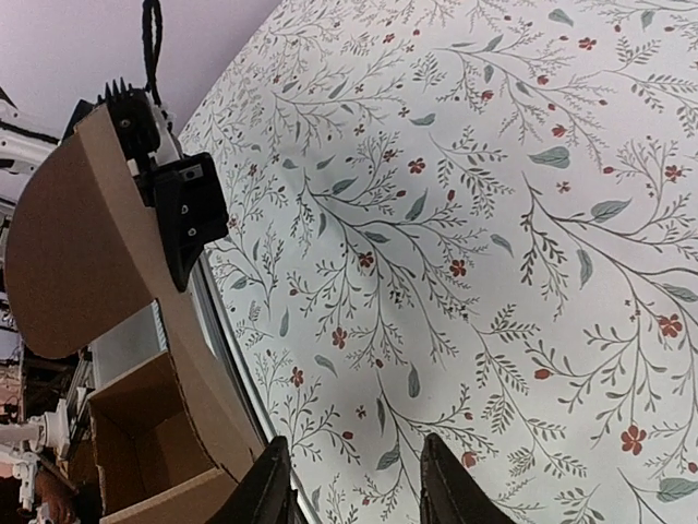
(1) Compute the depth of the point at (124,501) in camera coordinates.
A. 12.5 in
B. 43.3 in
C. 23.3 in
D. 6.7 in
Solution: D
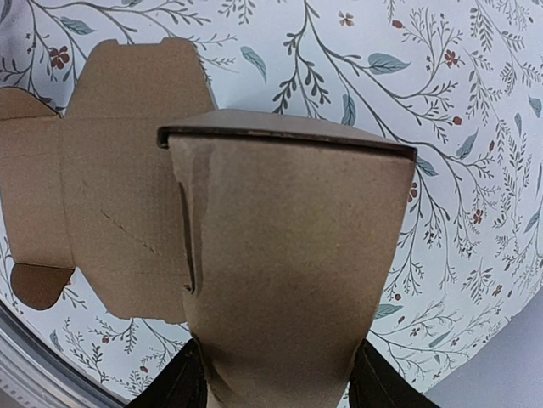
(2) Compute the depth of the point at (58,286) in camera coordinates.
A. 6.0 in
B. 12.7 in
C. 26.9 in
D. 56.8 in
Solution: A
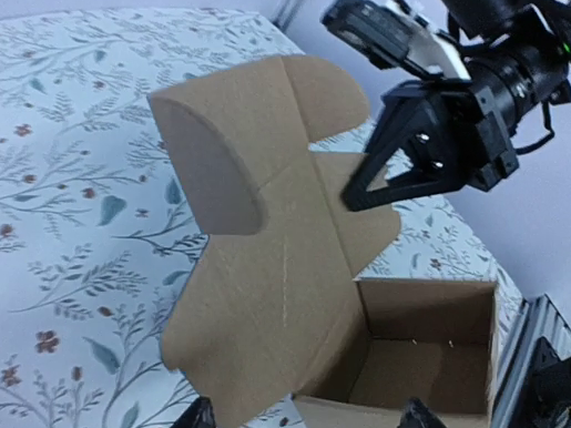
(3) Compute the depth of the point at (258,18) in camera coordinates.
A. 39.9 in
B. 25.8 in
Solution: B
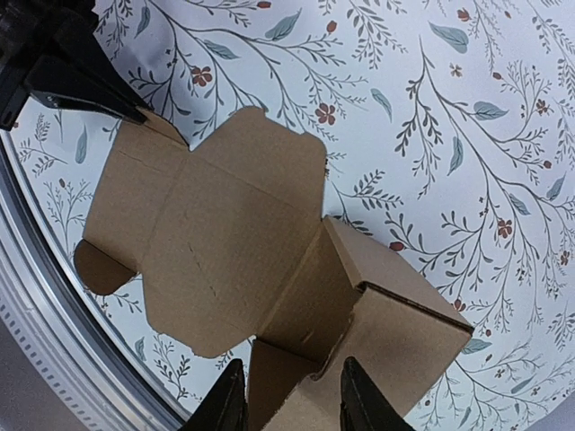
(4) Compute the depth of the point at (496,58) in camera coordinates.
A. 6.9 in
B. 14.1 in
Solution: A
